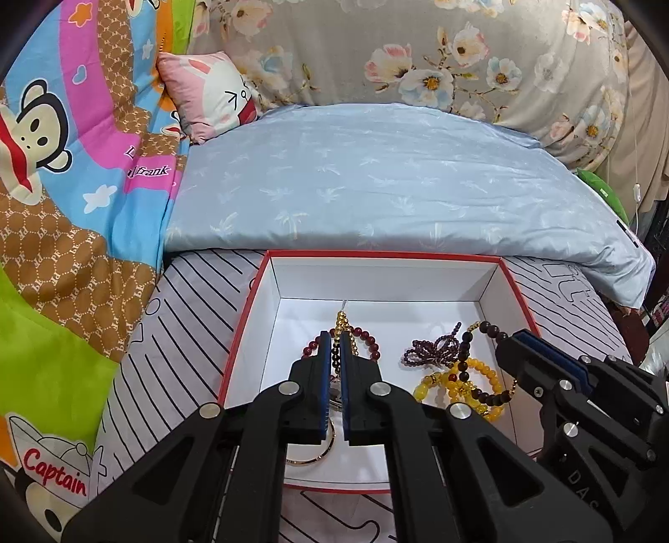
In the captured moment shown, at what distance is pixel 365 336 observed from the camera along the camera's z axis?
228 millimetres

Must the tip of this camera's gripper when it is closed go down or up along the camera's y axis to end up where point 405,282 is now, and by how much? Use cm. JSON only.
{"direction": "up", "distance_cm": 2.4}

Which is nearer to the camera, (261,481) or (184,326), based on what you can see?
(261,481)

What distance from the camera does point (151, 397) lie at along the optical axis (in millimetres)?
173

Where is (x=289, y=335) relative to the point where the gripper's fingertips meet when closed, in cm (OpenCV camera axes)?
(-4.3, 2.6, 10.5)

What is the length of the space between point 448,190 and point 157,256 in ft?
1.49

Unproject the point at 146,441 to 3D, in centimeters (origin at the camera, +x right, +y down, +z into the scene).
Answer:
(-16.5, 14.9, 14.1)

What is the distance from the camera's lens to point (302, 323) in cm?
24.4

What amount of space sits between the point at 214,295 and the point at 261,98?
91.3cm

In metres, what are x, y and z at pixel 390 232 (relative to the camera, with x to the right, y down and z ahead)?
(0.066, -0.046, 0.294)

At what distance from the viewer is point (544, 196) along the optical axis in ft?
1.37

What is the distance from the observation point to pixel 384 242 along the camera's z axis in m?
0.29

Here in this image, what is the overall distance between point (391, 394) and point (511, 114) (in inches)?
47.76

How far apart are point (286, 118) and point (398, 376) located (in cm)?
83.3

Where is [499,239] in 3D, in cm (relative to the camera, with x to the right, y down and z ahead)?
(22.1, -4.3, 29.2)

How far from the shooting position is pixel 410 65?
0.69m

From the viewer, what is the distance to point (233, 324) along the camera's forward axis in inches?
9.46

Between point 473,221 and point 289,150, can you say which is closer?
point 473,221

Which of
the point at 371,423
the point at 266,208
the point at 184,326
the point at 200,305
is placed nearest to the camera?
the point at 371,423

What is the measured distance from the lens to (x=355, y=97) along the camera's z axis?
832mm

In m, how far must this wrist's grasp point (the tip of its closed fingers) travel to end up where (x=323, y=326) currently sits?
0.12

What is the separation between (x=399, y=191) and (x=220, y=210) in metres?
0.26

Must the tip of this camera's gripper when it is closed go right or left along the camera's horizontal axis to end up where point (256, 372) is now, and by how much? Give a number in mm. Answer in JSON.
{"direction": "left", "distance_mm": 63}

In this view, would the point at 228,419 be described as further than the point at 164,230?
No

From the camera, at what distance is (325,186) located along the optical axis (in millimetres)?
373

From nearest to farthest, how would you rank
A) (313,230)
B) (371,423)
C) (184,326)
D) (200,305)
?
(371,423) < (184,326) < (200,305) < (313,230)

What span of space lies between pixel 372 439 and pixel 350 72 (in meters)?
1.04
